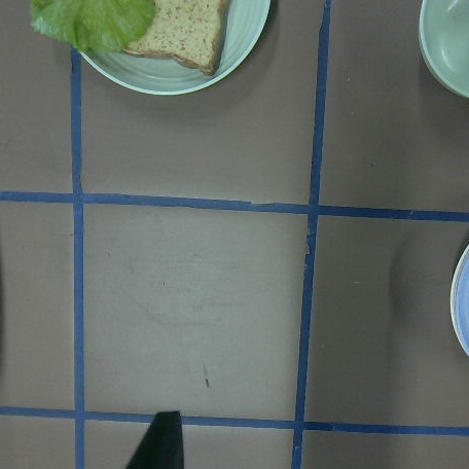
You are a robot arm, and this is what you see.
Q1. Given the gripper's current pointing direction, how far ahead of the fingertips is the cream-white plate at (148, 76)? (Unit: centimeters) Round it. Reply in plain English.
A1. Still 33 cm.

Q2. left or right of the gripper, the cream-white plate at (148, 76)? Reply in plain English.
A2. Going by the photo, left.

Q3. Relative to the claw's center line in the wrist camera, how far up or down is the cream-white plate at (148, 76)? (Unit: centimeters) Round it. Reply in plain English.
A3. Jog 19 cm up.

